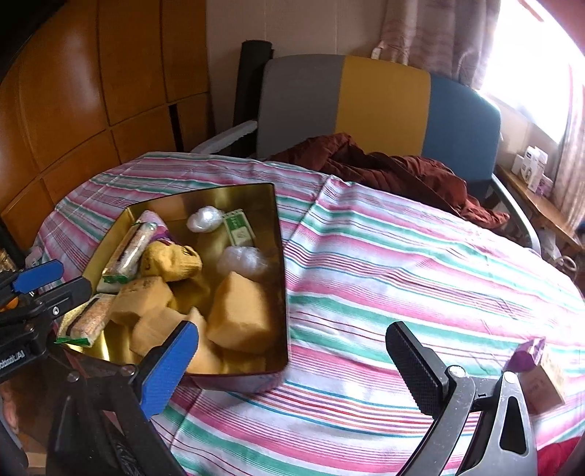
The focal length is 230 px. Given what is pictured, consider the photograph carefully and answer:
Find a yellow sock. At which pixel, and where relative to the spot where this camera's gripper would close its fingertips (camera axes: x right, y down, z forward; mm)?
(172, 262), offset (-139, -30, 106)

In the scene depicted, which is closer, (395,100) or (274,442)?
(274,442)

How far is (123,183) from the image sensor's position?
0.515m

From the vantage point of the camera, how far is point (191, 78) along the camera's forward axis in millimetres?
917

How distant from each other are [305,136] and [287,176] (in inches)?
22.72

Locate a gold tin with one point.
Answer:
[280,278]

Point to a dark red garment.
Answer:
[388, 165]

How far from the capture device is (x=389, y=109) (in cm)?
70.1

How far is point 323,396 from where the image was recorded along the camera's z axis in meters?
0.173

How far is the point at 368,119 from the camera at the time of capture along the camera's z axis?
75.8 cm

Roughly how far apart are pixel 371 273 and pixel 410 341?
0.197 metres

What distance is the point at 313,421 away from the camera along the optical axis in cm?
15.5

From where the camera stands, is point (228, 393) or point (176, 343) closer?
point (176, 343)

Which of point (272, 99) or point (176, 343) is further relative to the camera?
point (272, 99)

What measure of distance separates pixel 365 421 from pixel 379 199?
378 millimetres

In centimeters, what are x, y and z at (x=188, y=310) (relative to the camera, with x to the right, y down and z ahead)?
(-12.0, 6.3, 23.8)

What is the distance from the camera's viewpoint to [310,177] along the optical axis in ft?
1.493

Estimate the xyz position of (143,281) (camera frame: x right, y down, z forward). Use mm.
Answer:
(-172, 29, 221)

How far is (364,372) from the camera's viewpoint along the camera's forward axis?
0.189 metres

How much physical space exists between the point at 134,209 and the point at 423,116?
3.274 feet
